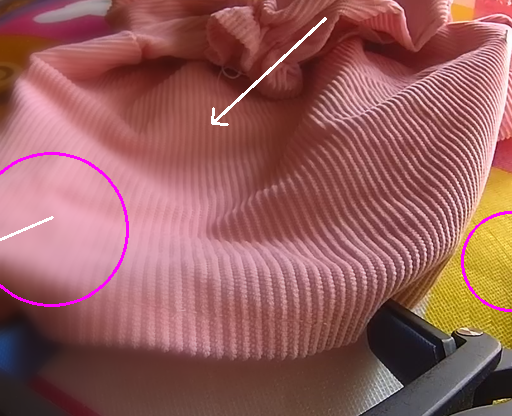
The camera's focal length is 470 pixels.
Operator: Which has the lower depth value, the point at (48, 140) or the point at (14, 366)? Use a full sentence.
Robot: From the camera's viewpoint, the closer of the point at (48, 140) and the point at (14, 366) is the point at (14, 366).
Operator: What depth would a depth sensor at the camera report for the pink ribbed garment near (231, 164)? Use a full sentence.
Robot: In camera coordinates, the pink ribbed garment near (231, 164) has a depth of 196 millimeters.
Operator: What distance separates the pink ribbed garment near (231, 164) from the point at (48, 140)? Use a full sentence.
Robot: The real-world distance between the pink ribbed garment near (231, 164) and the point at (48, 140) is approximately 78 millimeters.
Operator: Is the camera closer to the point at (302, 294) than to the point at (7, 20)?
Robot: Yes
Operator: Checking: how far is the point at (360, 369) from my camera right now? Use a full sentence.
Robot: From the lens, the point at (360, 369) is about 145 millimeters away.
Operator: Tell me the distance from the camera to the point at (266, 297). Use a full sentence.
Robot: The z-distance from the camera to the point at (266, 297) is 125 millimeters.
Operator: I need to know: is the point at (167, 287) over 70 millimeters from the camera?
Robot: Yes
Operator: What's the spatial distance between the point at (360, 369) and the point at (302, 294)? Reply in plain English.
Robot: Straight-line distance, the point at (360, 369) to the point at (302, 294): 41 millimeters.
